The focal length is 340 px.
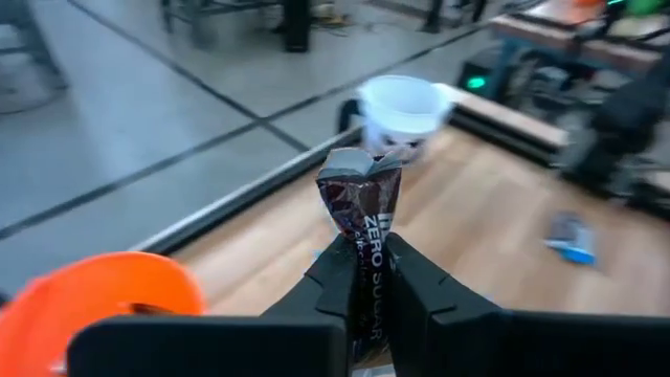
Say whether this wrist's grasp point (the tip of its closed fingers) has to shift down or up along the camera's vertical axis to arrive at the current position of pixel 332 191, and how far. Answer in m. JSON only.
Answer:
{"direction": "up", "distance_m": 0.019}

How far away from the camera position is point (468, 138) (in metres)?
0.706

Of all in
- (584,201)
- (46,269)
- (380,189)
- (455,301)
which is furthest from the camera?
(46,269)

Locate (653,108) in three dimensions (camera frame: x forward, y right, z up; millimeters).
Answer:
(490, 463, 121)

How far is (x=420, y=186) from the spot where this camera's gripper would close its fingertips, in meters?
0.484

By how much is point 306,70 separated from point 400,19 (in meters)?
2.216

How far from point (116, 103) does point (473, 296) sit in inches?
111.68

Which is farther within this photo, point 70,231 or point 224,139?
point 224,139

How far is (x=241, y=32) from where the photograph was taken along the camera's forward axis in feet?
11.650

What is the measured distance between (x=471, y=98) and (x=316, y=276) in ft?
2.862

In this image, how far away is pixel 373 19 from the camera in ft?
14.332

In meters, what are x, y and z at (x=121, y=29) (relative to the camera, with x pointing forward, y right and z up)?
(3.375, -2.169, 1.626)

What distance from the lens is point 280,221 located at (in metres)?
0.491

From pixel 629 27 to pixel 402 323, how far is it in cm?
188.6

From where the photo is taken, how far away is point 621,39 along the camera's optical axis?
131.1 cm

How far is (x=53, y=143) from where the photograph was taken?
76.85 inches

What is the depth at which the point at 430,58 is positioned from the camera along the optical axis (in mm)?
3472

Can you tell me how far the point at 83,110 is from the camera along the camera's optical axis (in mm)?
2240

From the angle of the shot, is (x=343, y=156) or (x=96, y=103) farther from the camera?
(x=96, y=103)

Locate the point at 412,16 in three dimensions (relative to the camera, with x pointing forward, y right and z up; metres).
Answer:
(4.616, 1.037, 2.399)

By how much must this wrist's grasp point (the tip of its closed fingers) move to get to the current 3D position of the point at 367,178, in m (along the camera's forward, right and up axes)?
(-0.016, -0.002, 0.023)

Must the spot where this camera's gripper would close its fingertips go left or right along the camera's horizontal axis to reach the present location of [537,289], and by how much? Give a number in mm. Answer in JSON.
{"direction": "right", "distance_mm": 251}

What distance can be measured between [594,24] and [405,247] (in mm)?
1807

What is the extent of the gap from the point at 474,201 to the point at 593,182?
235 mm

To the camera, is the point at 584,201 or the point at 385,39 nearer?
the point at 584,201

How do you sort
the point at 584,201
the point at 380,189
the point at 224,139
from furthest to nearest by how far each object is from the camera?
the point at 224,139, the point at 584,201, the point at 380,189

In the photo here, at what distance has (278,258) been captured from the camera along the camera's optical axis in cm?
44.3
